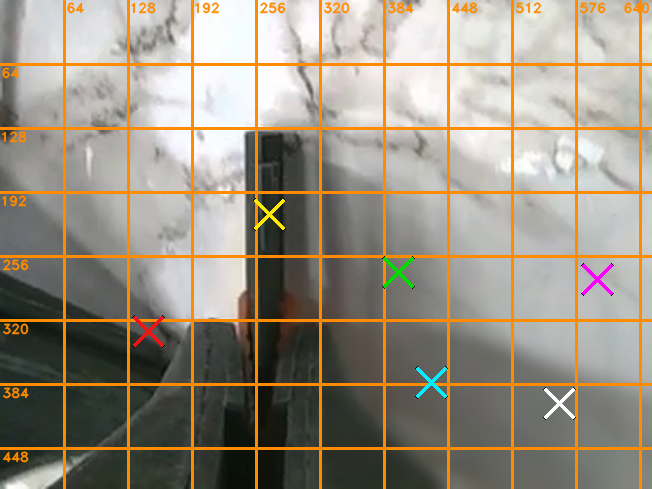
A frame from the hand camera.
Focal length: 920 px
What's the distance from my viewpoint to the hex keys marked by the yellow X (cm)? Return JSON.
{"answer_cm": 15.2}
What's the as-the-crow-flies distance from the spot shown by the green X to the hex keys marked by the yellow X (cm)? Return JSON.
{"answer_cm": 2.4}
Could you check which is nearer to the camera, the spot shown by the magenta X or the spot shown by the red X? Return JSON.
{"answer": "spot shown by the magenta X"}
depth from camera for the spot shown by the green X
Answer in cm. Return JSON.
{"answer_cm": 15.6}
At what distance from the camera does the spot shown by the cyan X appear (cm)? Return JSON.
{"answer_cm": 15.7}
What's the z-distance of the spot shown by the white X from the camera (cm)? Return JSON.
{"answer_cm": 14.5}
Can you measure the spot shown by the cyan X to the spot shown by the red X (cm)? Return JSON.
{"answer_cm": 6.5}
